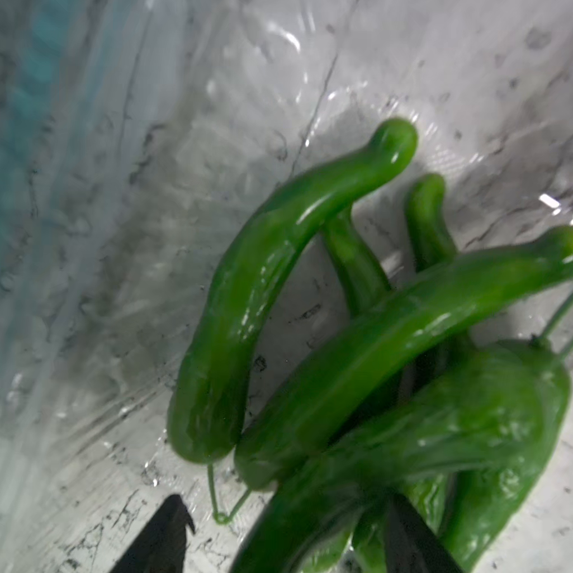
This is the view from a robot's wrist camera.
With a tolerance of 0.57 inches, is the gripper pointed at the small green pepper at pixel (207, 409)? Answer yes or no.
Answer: No
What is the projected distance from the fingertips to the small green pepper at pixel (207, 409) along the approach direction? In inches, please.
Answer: 0.5
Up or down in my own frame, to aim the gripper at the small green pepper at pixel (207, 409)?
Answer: up
